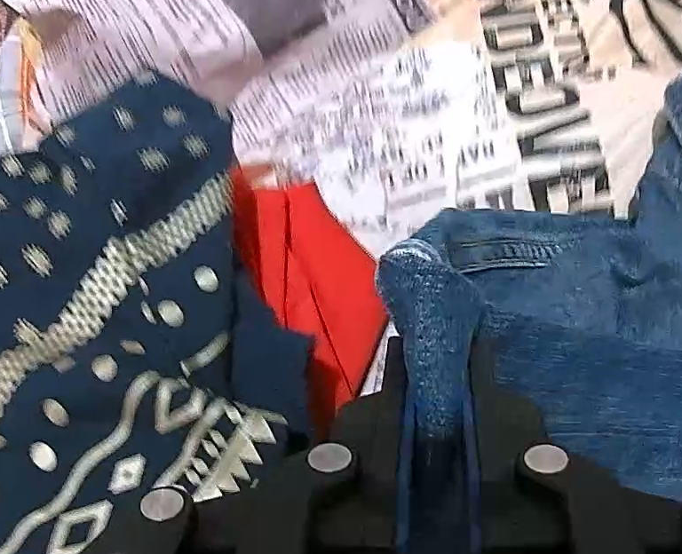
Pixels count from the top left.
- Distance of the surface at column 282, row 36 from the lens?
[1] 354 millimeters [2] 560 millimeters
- [1]
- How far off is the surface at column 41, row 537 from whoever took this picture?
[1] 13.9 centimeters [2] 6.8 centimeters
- [1]
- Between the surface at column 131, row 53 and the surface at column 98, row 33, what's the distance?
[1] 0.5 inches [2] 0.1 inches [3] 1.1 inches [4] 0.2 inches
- [3]
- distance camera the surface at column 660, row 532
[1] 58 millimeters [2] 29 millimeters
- [1]
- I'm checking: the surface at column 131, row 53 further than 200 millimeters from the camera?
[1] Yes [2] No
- [1]
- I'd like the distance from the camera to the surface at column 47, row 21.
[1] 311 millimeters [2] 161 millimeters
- [1]
